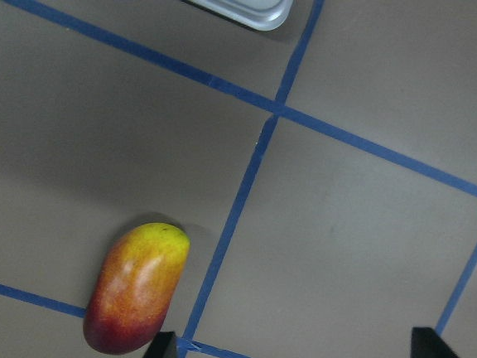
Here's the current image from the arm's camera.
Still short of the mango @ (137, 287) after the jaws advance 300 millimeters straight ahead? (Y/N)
N
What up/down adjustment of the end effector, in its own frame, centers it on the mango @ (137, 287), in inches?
Down by 1.0 inches
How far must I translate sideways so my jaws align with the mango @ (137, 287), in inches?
Left by 4.3 inches
